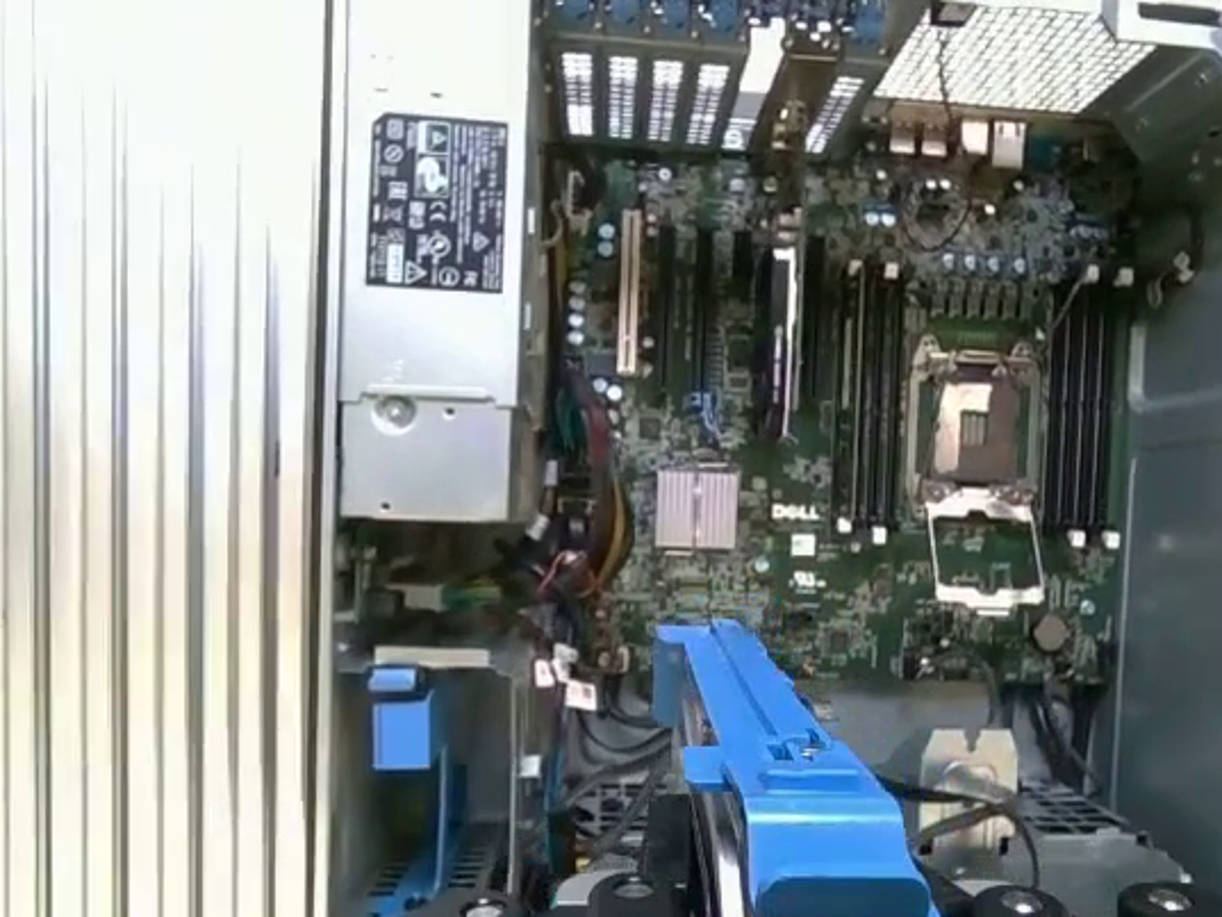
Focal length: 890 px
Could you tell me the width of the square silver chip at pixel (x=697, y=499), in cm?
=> Approximately 4.4 cm
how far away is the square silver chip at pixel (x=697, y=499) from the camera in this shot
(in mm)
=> Approximately 484 mm
